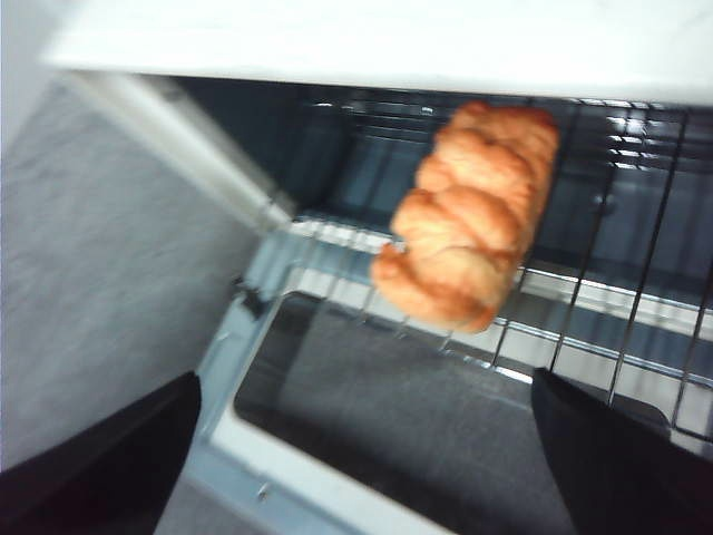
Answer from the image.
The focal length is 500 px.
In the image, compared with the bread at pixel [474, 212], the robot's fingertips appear lower.
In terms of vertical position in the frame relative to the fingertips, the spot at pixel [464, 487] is further down.
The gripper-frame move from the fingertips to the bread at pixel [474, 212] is 2 in to the right, 1 in up and 3 in forward.
